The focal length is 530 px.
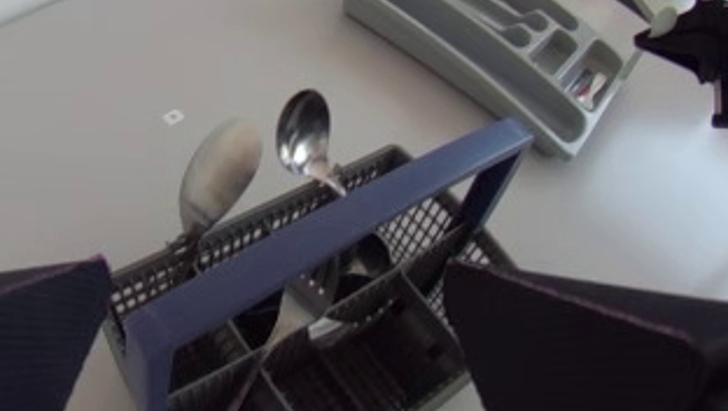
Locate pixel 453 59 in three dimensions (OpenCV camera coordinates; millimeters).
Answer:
(103, -158, 565)

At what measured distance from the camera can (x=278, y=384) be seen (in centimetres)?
34.2

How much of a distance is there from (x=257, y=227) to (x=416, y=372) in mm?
143

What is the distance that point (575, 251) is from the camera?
501 millimetres

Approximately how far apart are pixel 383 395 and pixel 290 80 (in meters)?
0.342

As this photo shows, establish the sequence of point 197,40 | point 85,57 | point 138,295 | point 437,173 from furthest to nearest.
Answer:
point 197,40 > point 85,57 > point 138,295 > point 437,173

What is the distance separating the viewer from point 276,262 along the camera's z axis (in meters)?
0.177

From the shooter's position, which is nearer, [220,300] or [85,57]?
[220,300]

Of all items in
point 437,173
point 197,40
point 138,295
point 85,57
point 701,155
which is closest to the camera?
point 437,173

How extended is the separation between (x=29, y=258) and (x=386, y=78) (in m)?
0.414

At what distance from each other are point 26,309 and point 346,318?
0.803 ft

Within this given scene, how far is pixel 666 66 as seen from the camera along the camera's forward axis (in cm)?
79.0

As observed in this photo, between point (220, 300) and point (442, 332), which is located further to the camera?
point (442, 332)

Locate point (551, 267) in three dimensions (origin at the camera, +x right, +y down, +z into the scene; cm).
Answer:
(18.0, 6.2, 48.2)

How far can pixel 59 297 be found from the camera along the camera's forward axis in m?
0.077

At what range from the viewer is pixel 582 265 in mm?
493

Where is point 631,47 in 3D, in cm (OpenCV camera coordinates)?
(46.7, -24.7, 79.5)

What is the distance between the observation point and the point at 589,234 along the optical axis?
519 millimetres

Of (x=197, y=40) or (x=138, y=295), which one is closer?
(x=138, y=295)

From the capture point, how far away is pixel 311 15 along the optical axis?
2.068ft

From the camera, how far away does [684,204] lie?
1.927 ft

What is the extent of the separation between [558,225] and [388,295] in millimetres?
268

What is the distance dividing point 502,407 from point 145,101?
484 millimetres
